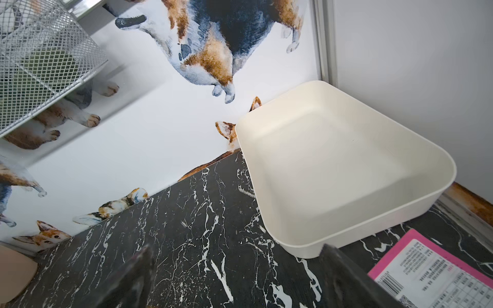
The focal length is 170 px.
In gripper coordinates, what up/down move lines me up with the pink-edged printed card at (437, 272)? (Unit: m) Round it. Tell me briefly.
The gripper should go 0.12 m down.
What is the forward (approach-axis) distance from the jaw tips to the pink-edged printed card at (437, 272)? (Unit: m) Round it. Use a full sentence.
The approach depth from the fingertips to the pink-edged printed card at (437, 272) is about 0.07 m.
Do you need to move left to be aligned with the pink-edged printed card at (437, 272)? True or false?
False.
